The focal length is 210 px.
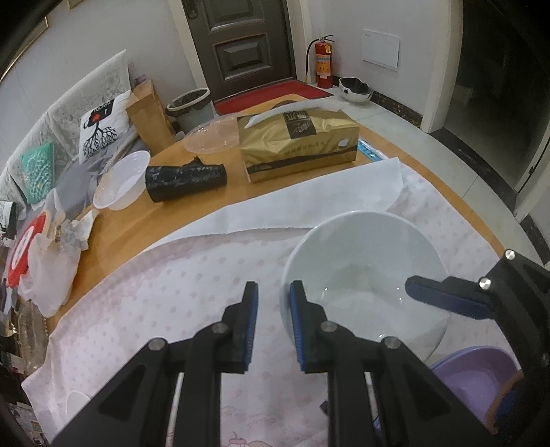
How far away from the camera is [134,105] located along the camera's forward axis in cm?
54.9

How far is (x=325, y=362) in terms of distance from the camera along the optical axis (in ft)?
0.209

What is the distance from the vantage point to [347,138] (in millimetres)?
242

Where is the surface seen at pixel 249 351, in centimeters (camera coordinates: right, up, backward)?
(-1.0, -4.8, -7.5)

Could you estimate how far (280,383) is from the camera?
152 millimetres

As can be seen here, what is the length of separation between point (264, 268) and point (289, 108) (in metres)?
0.197

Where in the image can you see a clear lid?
(213, 134)

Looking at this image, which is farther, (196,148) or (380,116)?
(380,116)

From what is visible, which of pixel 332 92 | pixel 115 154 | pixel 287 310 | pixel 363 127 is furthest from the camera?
pixel 332 92

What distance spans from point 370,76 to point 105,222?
1.772 metres

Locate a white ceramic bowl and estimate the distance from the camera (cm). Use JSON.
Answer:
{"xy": [361, 261], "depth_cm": 16.3}

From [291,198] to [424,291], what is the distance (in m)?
0.179

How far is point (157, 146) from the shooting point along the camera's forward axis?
0.730 meters

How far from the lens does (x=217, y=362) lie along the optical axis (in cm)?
6.5

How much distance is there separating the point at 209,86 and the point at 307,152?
1679 mm

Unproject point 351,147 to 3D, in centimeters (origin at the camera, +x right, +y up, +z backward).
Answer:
(10.5, 11.5, -25.5)

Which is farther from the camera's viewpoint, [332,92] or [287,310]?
[332,92]

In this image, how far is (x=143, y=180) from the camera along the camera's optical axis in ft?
0.991

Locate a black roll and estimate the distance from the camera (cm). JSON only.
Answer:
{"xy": [186, 182], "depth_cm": 26.6}

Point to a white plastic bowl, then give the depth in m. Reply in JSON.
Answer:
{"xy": [120, 186], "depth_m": 0.341}

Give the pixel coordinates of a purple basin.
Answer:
(481, 378)

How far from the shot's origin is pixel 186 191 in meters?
0.275

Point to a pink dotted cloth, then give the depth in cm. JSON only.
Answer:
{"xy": [172, 292], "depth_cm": 21.3}
